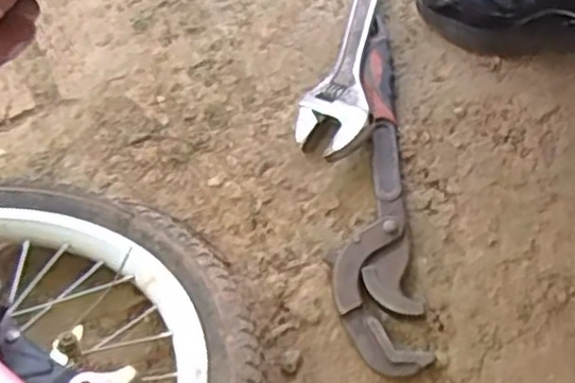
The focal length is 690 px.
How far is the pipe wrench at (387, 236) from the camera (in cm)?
59.1
